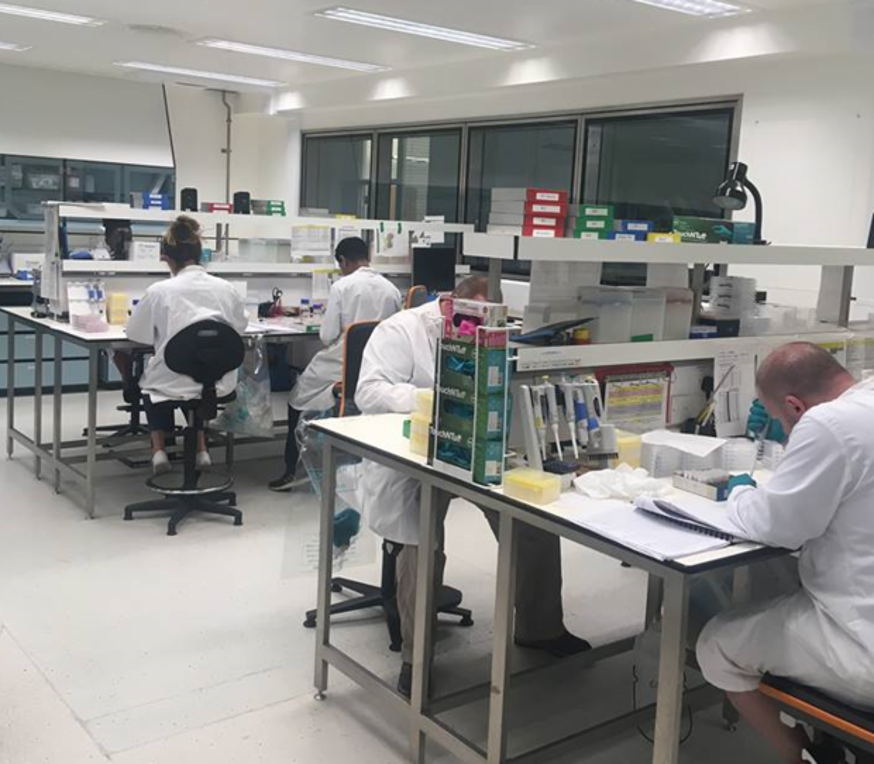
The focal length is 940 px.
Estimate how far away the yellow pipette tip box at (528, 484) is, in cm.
202.7
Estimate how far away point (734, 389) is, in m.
2.637
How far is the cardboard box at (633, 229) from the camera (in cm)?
250.6
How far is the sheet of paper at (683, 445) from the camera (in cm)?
234.8
